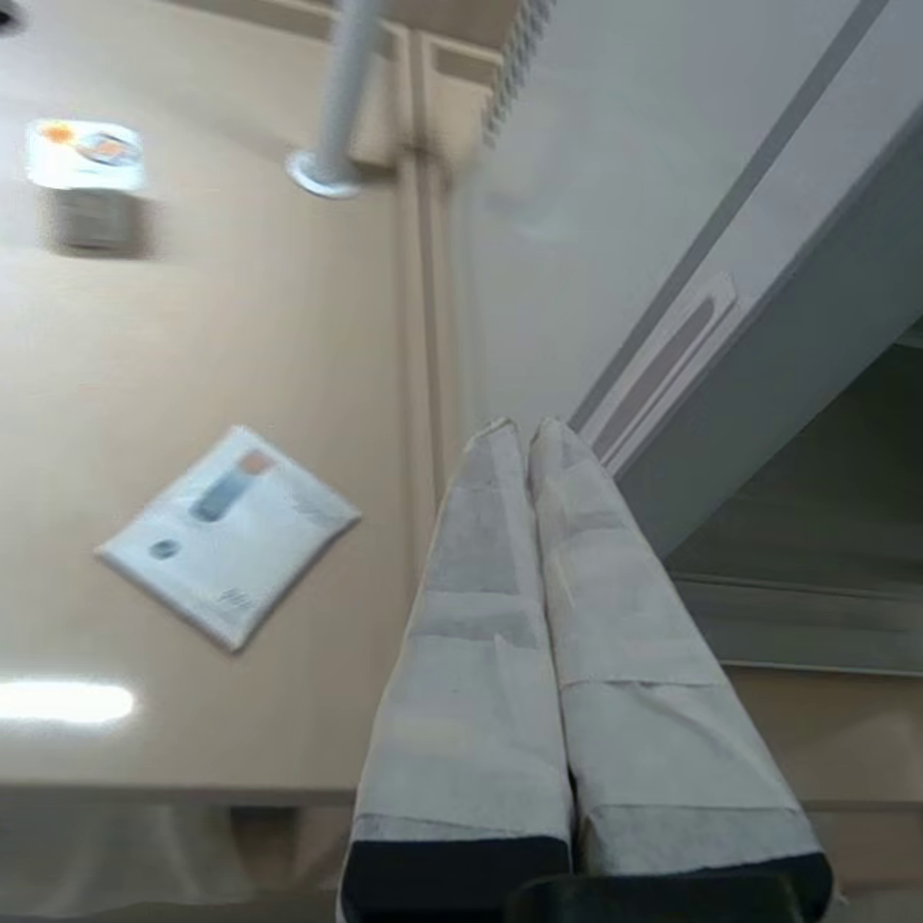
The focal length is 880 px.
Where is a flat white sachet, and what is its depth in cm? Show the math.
Pixel: (227, 532)
Edge pixels: (165, 604), (295, 461)
Size in pixels = √((295 − 165)² + (604 − 461)²) = 193 px
Real size ≈ 12.7 cm
Distance from the camera = focal length × real size / size in pixels = 880 × 12.7 / 193 = 57.9 cm
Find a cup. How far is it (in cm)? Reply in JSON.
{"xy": [84, 183], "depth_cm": 59.3}
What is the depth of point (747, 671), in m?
0.605
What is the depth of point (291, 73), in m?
0.825
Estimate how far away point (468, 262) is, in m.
0.670
